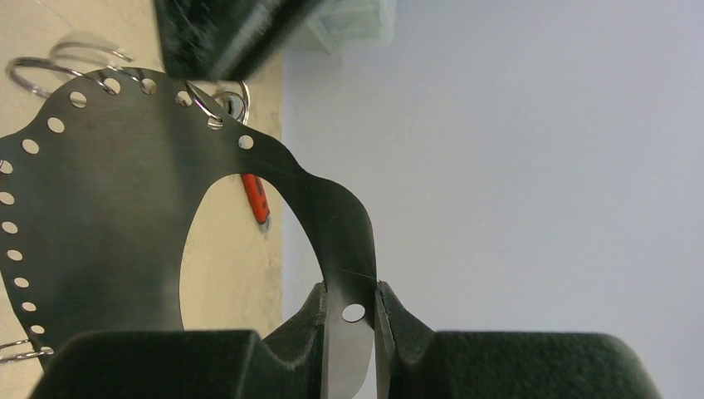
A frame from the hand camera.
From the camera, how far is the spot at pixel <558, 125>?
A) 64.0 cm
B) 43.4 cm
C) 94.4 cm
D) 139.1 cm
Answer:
A
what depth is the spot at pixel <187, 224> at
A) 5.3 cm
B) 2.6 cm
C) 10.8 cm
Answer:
C
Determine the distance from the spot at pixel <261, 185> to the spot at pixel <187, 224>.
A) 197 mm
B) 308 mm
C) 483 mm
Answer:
C
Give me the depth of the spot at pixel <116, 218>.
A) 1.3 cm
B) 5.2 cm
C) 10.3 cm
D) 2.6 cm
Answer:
C
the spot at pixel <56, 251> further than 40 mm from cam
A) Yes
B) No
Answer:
A
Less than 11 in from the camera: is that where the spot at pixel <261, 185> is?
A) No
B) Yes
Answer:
A
